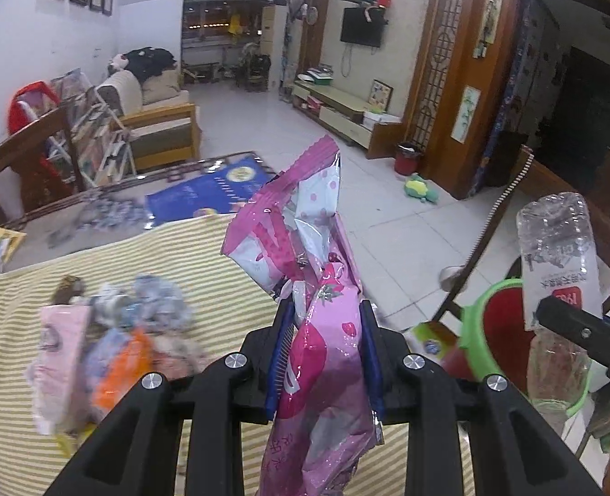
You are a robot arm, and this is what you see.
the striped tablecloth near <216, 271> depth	39.2 centimeters
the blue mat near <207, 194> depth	52.3 centimeters
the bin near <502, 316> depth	36.6 centimeters
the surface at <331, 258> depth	11.3 centimeters
